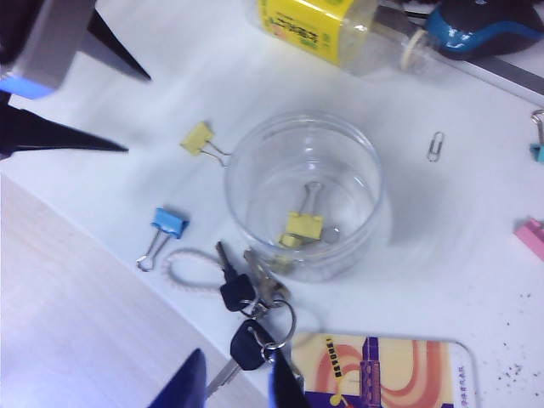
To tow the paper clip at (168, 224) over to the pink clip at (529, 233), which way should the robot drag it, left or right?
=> right
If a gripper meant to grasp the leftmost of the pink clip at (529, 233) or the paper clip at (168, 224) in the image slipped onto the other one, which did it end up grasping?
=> the pink clip
